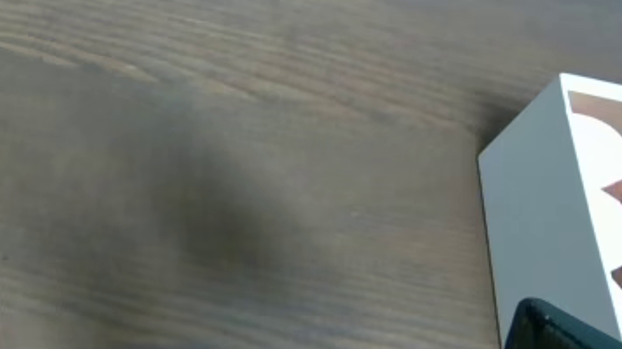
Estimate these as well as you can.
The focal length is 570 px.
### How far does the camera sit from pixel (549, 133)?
36.4 centimeters

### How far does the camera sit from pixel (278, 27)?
46.5 centimeters

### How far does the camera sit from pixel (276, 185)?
38.9 centimeters

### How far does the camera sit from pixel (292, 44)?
45.9 centimeters

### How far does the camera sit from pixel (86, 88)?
38.4 centimeters

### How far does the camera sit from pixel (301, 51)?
45.7 centimeters

